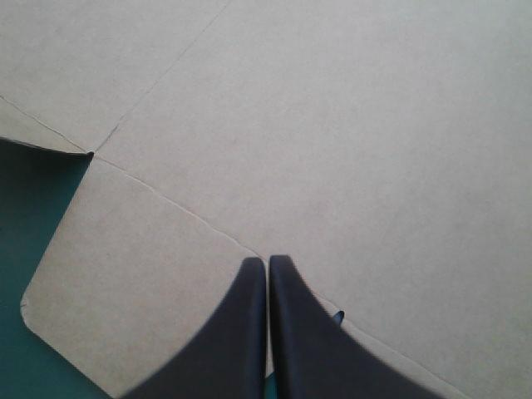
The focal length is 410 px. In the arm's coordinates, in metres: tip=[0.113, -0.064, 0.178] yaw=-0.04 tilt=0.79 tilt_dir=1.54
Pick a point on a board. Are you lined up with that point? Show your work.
Board: at (333, 125)
Going straight down, the gripper lands at: (272, 324)
Offset right in the image ~ 0.045 m
Offset up in the image ~ 0.123 m
Image right, in the arm's axes = (cos(yaw), sin(yaw)) = (cos(-0.04), sin(-0.04)) = (0.999, -0.040)
Image up, in the arm's axes = (-sin(yaw), cos(yaw)) = (0.040, 0.999)
Move = offset right * image right + offset up * image up = 0.045 * (0.999, -0.040) + 0.123 * (0.040, 0.999) = (0.050, 0.121) m
Target = tip + move = (0.113, -0.064) + (0.050, 0.121) = (0.163, 0.057) m
Length of the move = sqrt(0.050**2 + 0.121**2) = 0.131 m
Lined up (within 0.02 m)? 0.131 >= 0.02, so no
